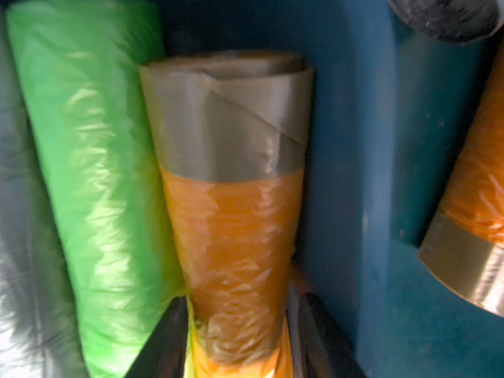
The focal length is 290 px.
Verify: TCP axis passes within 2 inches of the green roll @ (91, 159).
no
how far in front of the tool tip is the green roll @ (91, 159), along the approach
~1.1 centimetres
